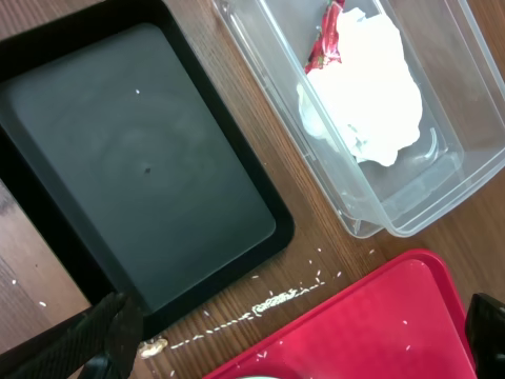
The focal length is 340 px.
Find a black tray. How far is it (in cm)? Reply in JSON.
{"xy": [103, 131], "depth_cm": 32.1}
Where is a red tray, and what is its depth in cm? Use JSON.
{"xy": [383, 332], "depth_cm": 40.5}
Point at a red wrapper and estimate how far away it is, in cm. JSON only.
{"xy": [325, 54], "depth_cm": 36.1}
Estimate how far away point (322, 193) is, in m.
0.386
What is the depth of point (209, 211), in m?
0.349
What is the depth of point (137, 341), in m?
0.095
